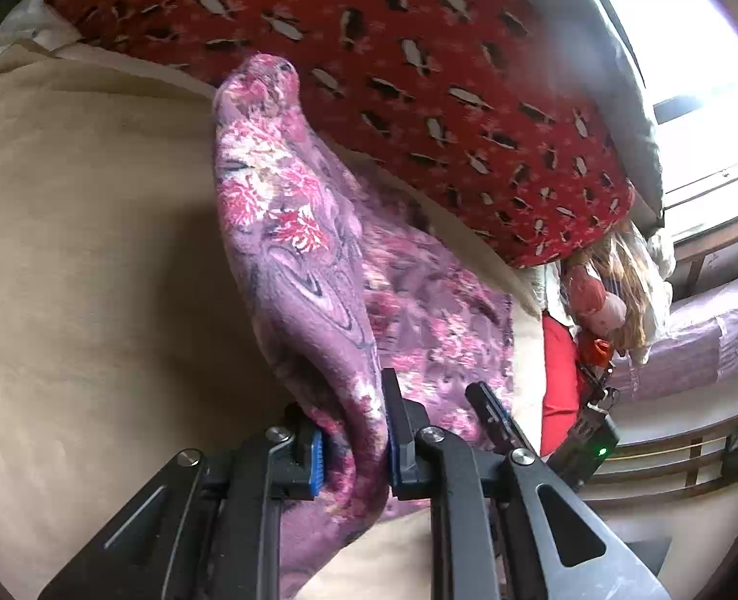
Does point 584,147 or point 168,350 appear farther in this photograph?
point 584,147

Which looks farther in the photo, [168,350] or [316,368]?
[168,350]

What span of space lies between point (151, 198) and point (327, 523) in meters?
0.228

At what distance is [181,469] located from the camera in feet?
0.194

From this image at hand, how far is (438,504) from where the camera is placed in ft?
0.189

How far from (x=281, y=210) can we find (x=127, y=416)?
15.6 cm

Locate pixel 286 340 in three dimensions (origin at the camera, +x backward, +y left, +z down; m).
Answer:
(-0.078, 0.022, 0.011)

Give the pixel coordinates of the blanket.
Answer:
[78,255]

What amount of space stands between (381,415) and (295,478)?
0.032m

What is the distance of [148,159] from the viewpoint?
0.560ft

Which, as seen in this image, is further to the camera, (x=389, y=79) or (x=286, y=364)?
(x=389, y=79)

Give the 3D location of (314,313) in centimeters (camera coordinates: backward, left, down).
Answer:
(-8.2, 1.5, 0.4)

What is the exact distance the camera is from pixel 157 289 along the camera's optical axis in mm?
161

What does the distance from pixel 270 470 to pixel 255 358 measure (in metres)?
0.134

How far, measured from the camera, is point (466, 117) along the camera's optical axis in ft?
0.999

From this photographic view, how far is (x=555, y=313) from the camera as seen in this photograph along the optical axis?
73.8cm

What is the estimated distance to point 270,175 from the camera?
0.317 ft

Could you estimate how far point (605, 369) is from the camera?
31.25 inches
